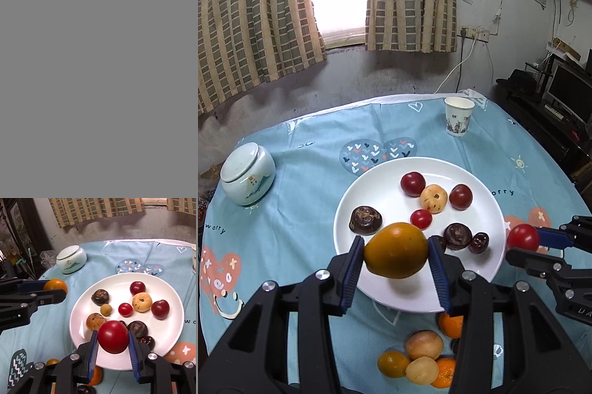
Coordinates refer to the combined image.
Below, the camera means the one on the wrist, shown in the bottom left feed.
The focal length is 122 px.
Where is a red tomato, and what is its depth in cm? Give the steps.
Location: (113, 336)
Edges: (97, 338), (128, 336)
Size in pixels = sqrt((128 - 97)^2 + (338 - 336)^2) = 31 px
Real size: about 2.8 cm
Depth = focal length * real size / size in pixels = 122 * 2.8 / 31 = 11.0 cm
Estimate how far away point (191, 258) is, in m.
0.355
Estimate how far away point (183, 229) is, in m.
0.716
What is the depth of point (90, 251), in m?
0.563
